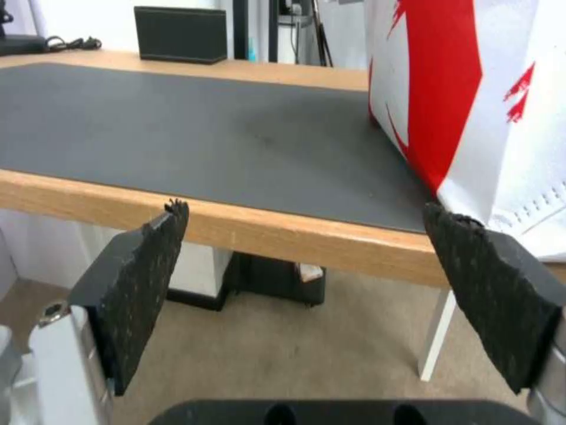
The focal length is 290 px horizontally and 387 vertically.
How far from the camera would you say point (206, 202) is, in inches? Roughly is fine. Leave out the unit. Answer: 10
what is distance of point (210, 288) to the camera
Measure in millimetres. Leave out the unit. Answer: 1186
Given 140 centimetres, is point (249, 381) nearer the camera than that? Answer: Yes.
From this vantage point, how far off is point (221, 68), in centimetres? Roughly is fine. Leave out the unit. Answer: 70
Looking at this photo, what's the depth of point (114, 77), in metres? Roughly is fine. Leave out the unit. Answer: 0.57
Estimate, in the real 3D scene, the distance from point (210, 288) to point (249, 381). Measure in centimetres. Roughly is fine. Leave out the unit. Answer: 34
